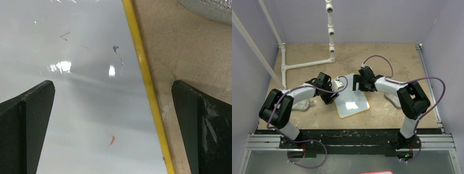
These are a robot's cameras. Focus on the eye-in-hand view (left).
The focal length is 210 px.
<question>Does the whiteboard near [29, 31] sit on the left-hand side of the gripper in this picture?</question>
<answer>Yes.</answer>
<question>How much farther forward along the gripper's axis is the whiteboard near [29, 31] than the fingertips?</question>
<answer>4.8 cm.</answer>
